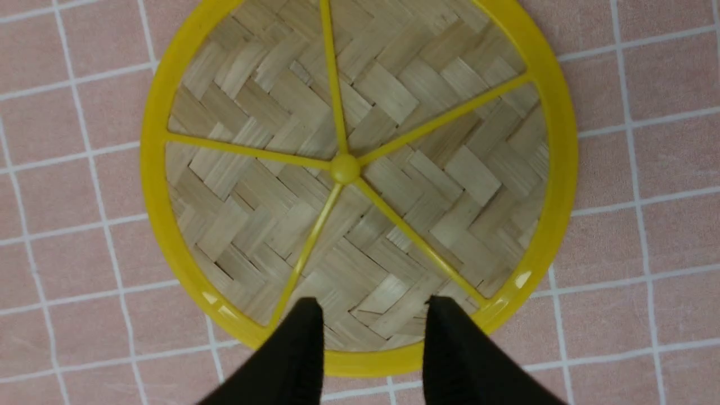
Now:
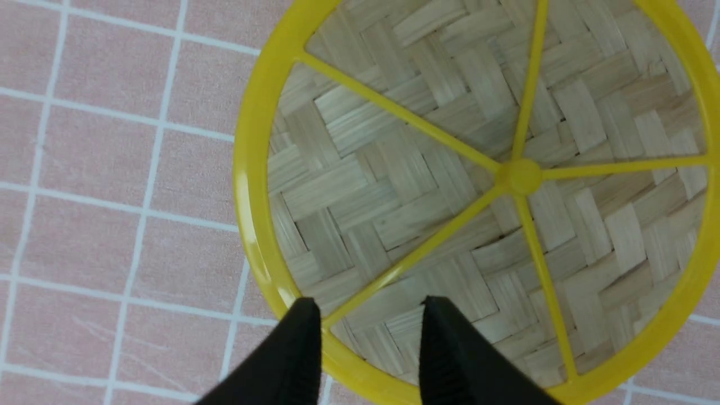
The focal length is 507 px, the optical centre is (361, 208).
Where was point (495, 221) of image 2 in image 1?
[351, 206]
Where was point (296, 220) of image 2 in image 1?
[214, 260]
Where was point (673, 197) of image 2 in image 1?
[505, 123]
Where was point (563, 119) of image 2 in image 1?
[374, 103]
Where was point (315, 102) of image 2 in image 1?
[189, 167]
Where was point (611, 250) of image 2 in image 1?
[462, 190]
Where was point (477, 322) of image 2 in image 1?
[377, 288]
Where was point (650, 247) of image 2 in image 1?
[501, 173]
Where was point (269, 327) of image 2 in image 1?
[241, 344]
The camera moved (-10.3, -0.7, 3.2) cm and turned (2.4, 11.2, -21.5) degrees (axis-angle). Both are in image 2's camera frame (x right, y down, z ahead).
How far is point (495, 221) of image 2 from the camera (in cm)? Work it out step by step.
In image 1: (351, 206)
Lens distortion: small
Corrected for the turn = (351, 206) rotated by (-2.4, -11.2, 21.5) degrees = (250, 205)
Parallax in x = 250 − 495 = -245 px
Pixels from centre = 250 − 361 = -111 px
Depth = (focal length × move right − pixels from centre × move ahead) ÷ parallax = (507 × (-10.3) − (-111) × 3.2) ÷ (-245) = (-5222.1 − (-355.2)) ÷ (-245) = -4866.9 ÷ (-245) = 19.9 cm
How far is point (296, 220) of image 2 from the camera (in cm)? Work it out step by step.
In image 1: (214, 260)
Lens distortion: small
Corrected for the turn = (214, 260) rotated by (-2.4, -11.2, 21.5) degrees = (86, 204)
Parallax in x = 86 − 296 = -210 px
Pixels from centre = 86 − 361 = -275 px
Depth = (focal length × move right − pixels from centre × move ahead) ÷ parallax = (507 × (-10.3) − (-275) × 3.2) ÷ (-210) = (-5222.1 − (-880)) ÷ (-210) = -4342.1 ÷ (-210) = 20.7 cm
